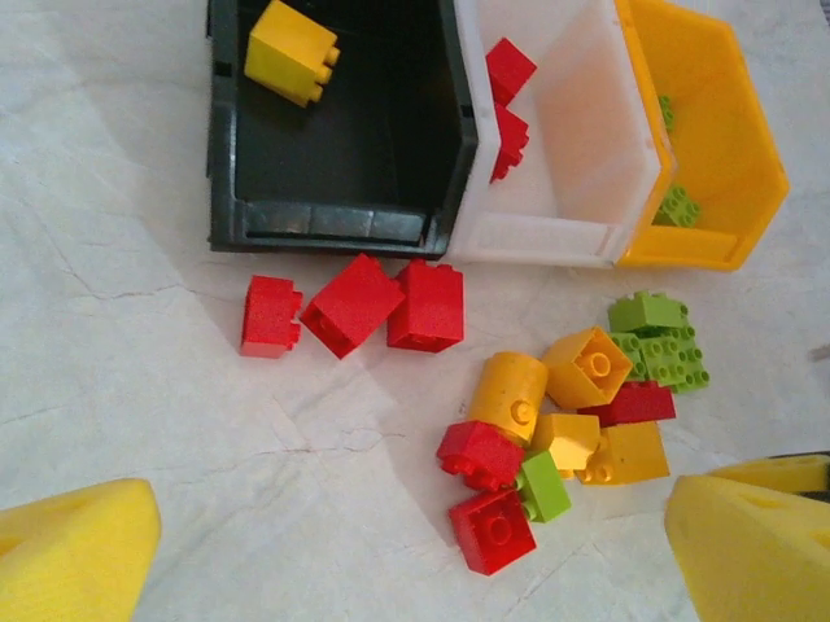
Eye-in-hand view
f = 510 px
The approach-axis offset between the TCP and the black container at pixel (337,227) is 17.5 cm.
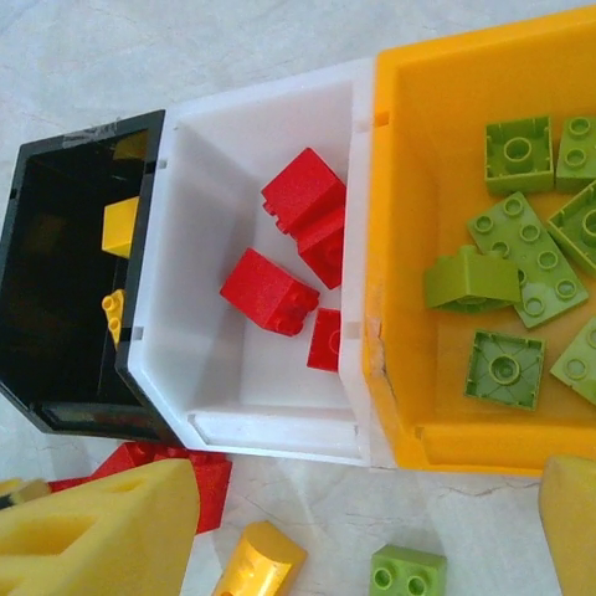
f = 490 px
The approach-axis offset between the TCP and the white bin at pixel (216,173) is 21.7 cm.
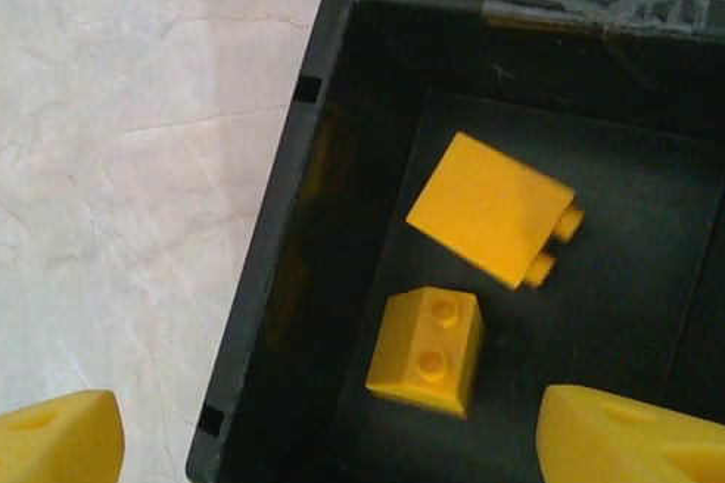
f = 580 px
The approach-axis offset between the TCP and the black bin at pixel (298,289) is 6.7 cm.
